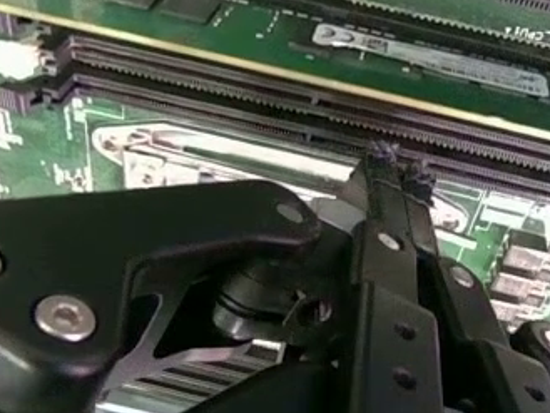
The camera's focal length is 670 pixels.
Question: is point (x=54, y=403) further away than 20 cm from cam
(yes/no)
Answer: No.

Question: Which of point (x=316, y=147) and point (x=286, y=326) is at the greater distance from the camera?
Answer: Point (x=316, y=147).

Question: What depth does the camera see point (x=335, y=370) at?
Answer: 8.5 cm.

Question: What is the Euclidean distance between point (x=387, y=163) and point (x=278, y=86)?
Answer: 3.1 cm.

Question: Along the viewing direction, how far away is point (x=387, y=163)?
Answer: 15.4 cm.

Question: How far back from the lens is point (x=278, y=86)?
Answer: 15.7 cm.

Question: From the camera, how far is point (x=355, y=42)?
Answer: 13.2 cm.

